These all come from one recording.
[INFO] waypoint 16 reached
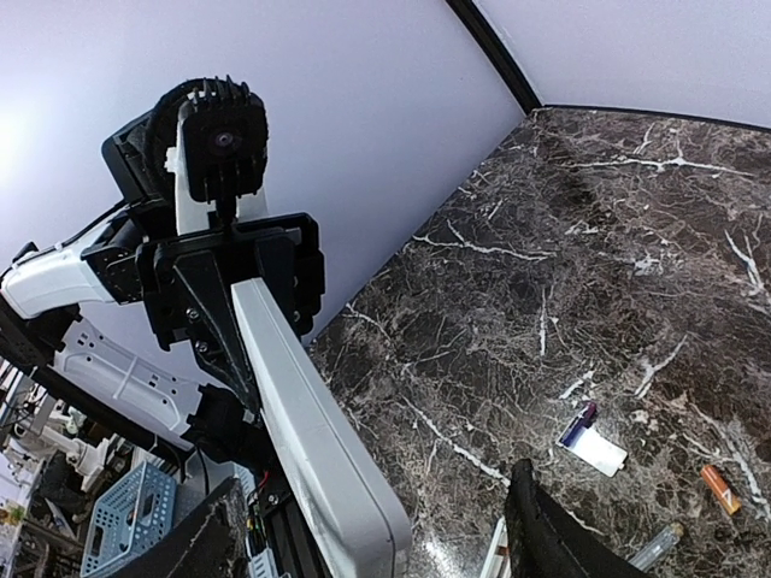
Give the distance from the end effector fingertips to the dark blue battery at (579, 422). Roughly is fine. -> 276 millimeters
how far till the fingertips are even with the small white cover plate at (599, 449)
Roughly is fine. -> 138 millimeters
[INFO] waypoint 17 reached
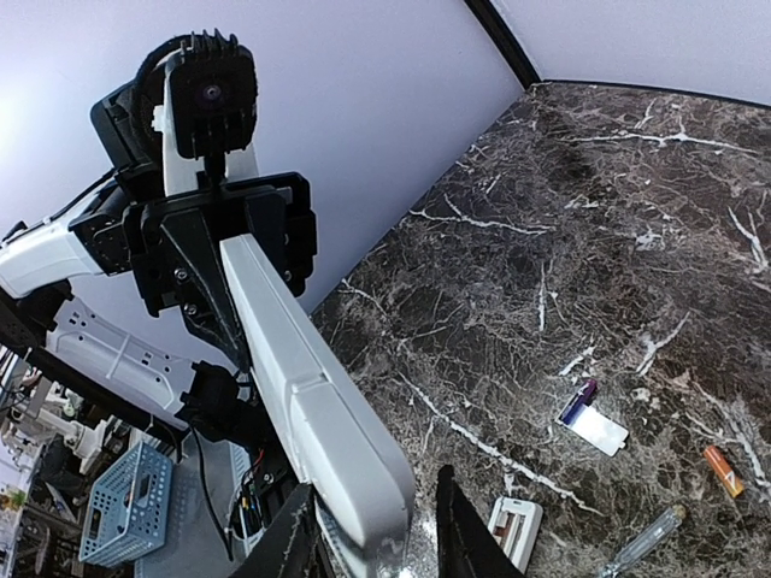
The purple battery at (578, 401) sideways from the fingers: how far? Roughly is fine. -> 165 millimeters to the right
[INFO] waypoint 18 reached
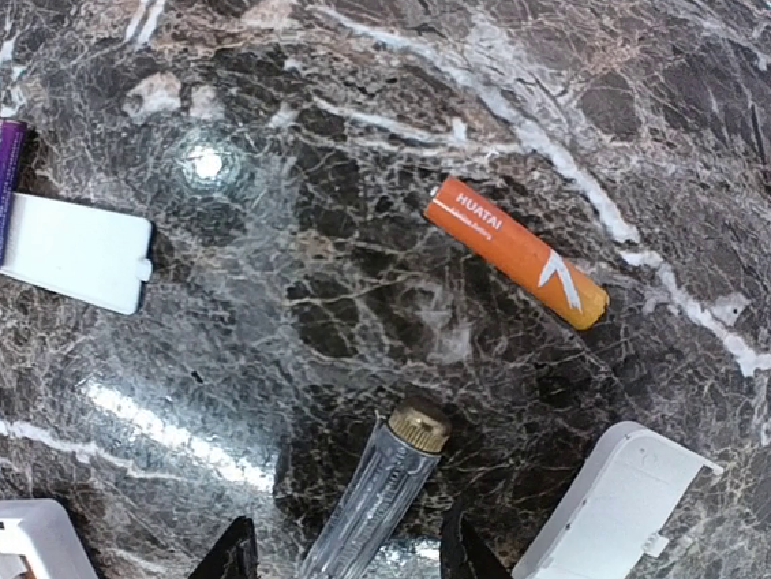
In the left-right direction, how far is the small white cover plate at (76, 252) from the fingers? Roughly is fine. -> 70 millimeters to the left
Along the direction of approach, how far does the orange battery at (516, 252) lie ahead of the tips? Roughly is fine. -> 22 millimeters
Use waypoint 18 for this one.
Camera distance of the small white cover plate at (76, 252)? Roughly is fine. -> 107 millimeters
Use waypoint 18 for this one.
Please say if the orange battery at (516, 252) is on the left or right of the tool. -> right
